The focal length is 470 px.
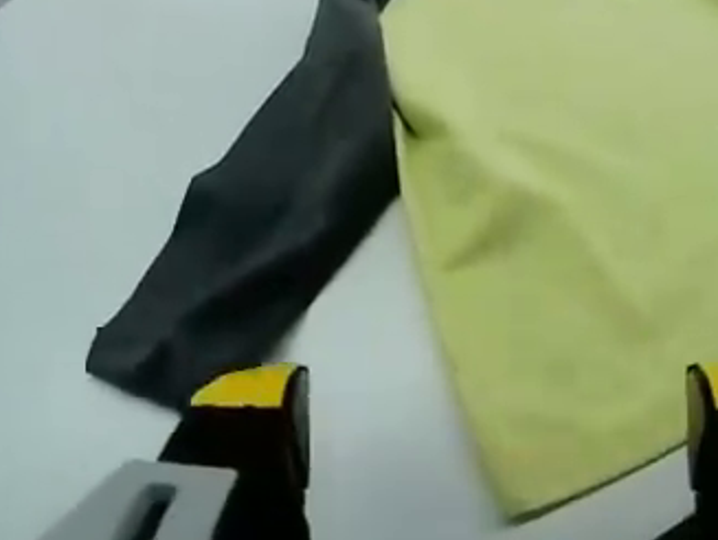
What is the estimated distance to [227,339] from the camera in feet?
0.63

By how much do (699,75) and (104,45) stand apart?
57.3 cm

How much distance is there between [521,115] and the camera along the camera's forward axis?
0.723 ft

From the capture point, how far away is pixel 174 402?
18.8 centimetres

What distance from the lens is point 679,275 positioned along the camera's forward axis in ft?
0.52

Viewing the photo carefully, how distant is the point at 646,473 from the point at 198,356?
0.18 m

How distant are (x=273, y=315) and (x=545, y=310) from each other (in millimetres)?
112

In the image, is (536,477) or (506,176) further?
(506,176)

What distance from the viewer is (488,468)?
0.492ft

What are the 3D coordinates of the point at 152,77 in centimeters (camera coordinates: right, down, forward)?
(-19.1, -15.1, 35.5)

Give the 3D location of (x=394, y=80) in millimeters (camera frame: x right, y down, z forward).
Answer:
(17, -107, 249)

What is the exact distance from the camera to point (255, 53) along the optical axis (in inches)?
12.88

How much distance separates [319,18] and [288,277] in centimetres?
19.9

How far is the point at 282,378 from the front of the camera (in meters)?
0.11

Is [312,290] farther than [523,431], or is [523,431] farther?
[312,290]

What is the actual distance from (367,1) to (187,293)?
0.749 ft

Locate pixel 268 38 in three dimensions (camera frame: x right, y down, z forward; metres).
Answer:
(-0.081, -0.176, 0.334)

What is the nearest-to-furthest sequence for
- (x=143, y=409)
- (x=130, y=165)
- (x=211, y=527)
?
(x=211, y=527) → (x=143, y=409) → (x=130, y=165)

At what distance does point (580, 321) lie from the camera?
164 millimetres

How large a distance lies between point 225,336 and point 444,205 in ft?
0.37

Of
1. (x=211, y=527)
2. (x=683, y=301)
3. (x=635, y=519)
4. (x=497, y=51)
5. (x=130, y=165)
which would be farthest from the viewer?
(x=130, y=165)

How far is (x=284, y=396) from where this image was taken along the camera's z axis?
10.7 centimetres

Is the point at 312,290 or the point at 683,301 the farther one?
the point at 312,290
